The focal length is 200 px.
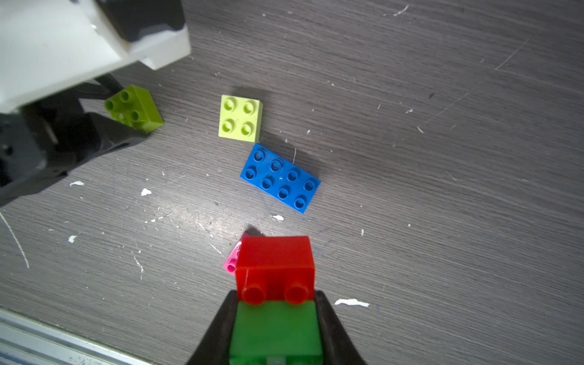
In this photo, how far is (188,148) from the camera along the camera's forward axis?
198 mm

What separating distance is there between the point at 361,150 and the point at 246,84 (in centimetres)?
11.7

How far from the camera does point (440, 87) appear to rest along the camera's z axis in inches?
6.68

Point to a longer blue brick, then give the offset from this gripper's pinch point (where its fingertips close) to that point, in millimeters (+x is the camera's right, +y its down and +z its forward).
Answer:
(279, 177), offset (-3, -56, 78)

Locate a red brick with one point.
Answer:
(275, 255)

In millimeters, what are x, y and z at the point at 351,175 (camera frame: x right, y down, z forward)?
(63, -8, 188)

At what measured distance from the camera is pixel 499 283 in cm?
19.3

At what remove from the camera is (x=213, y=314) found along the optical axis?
22.8 cm

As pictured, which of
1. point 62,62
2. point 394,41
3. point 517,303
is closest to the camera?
point 62,62

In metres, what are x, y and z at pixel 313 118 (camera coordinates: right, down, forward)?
(0.027, -0.055, 0.183)

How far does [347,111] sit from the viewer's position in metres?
0.179

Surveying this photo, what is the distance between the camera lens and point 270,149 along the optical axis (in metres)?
0.190

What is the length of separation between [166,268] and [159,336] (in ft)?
0.279

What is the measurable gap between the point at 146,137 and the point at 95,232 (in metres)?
0.126

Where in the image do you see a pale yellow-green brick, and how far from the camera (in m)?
(241, 118), 0.168 m

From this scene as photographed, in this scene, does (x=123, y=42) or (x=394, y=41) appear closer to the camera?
(x=123, y=42)

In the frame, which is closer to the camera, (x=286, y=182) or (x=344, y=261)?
(x=286, y=182)

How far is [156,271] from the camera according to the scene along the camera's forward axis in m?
0.226

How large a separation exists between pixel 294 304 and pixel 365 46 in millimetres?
187

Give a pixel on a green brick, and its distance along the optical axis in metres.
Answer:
(275, 329), 0.071 metres

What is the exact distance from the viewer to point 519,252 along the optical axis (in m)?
0.186
